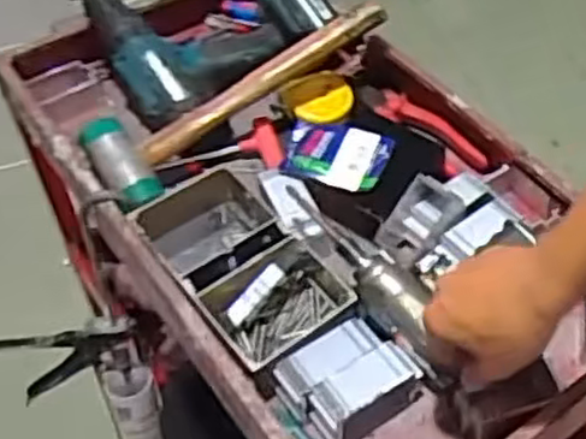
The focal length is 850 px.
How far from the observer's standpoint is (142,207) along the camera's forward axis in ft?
2.57

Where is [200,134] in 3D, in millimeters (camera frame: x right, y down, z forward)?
(-88, -85, 851)

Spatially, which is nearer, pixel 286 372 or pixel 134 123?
pixel 286 372

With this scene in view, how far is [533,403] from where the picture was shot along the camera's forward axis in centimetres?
64.4

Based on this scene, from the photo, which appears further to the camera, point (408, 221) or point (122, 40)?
point (122, 40)

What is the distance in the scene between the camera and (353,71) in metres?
0.96

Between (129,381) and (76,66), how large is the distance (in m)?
0.34

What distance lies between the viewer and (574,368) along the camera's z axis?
708 millimetres

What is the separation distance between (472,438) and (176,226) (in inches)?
12.81

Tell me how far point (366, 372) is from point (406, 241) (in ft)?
0.51

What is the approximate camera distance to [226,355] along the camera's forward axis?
2.171 feet

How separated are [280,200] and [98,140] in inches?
7.53

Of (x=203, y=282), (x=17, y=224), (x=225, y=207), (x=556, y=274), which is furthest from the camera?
(x=17, y=224)

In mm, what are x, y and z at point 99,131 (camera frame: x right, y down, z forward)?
(-182, -86, 851)

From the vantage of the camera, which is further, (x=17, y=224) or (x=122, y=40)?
(x=17, y=224)

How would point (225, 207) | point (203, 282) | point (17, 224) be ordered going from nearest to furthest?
1. point (203, 282)
2. point (225, 207)
3. point (17, 224)

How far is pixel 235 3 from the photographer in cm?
101.7

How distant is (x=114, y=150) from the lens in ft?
2.71

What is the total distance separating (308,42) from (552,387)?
1.368 feet

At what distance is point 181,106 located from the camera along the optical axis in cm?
85.9

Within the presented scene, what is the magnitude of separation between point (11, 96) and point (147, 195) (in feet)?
0.70

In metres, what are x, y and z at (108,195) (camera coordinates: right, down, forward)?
(-0.157, -0.023, 0.779)

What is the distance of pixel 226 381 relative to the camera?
0.66 meters
